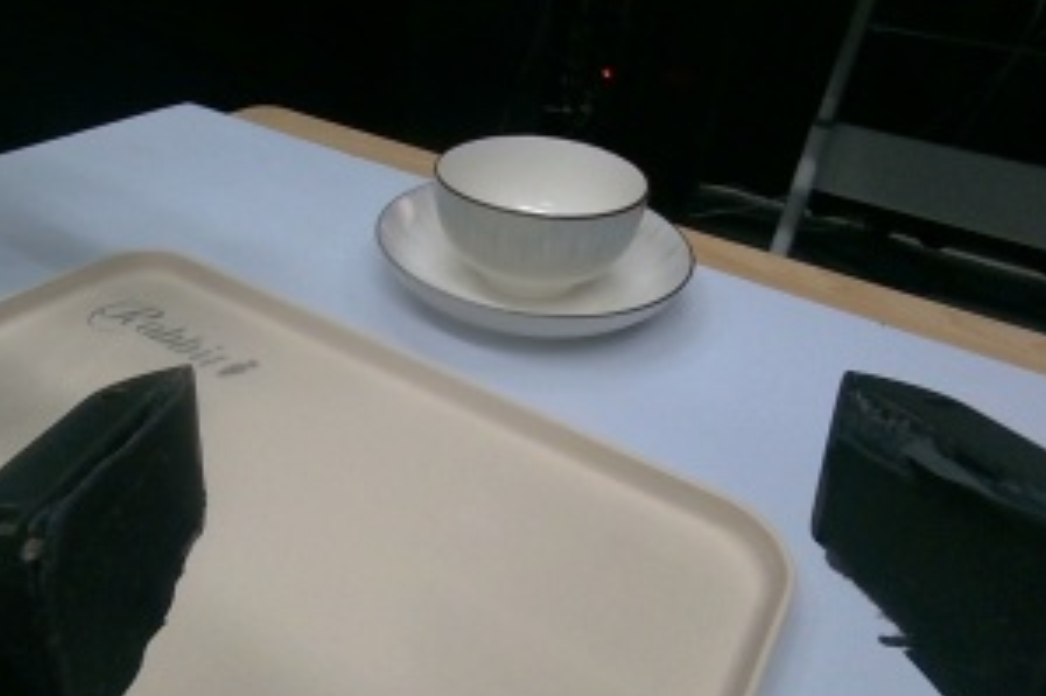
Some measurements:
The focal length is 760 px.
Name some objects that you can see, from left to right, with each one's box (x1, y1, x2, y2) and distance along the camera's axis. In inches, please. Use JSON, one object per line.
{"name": "white saucer", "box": [378, 182, 696, 339], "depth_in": 17.0}
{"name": "white bowl", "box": [434, 136, 647, 297], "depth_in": 14.3}

